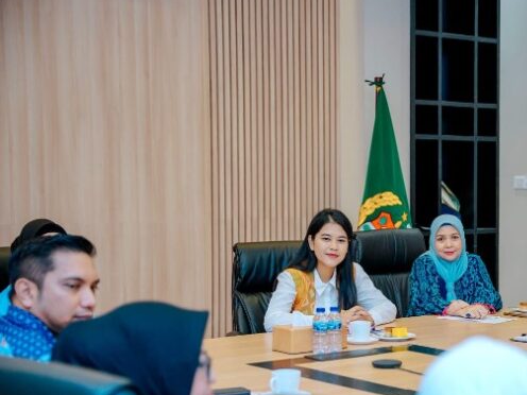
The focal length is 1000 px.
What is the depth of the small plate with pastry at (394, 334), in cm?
386.9
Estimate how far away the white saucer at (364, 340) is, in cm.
375.4
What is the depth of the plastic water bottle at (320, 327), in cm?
357.6
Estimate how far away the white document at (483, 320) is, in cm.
446.9
